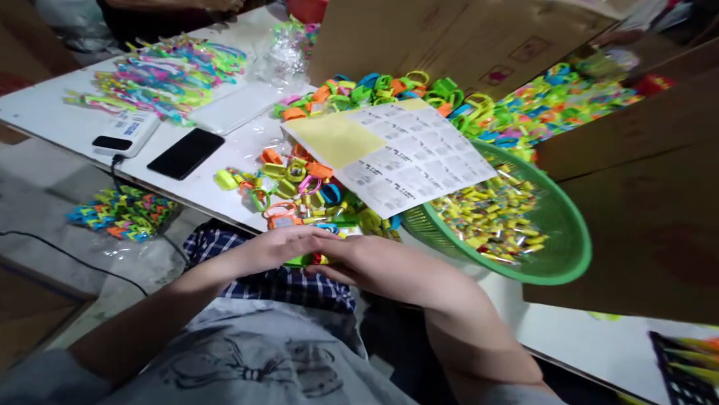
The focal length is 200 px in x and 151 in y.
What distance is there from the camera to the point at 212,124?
14.93 inches

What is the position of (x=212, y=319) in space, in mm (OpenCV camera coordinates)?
(-234, 256, 277)

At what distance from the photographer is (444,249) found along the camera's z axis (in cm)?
43.3

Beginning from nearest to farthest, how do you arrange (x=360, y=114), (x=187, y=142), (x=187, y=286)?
(x=187, y=286) < (x=187, y=142) < (x=360, y=114)

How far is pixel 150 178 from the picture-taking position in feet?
0.915

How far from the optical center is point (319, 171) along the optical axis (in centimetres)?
40.0

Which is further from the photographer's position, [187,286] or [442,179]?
[442,179]

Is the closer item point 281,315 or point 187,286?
point 187,286

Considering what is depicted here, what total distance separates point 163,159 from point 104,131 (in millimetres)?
128

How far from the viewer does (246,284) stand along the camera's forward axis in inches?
13.89

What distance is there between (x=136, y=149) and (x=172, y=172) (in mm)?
90

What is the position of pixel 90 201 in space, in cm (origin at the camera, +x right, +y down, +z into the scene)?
(-98.8, -0.2, 48.5)

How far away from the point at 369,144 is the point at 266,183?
0.760ft

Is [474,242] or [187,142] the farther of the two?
[474,242]

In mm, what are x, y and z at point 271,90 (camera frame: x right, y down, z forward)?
(-237, -414, 522)

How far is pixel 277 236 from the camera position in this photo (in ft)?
0.674

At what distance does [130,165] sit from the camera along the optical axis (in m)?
0.268

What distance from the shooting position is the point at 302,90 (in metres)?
0.592

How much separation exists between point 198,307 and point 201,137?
41.9 cm

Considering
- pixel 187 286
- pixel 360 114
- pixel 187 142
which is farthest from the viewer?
pixel 360 114

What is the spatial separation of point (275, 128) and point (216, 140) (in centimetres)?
15.8

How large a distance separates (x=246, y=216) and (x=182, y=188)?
5.65 inches

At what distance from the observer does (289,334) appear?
0.954 feet
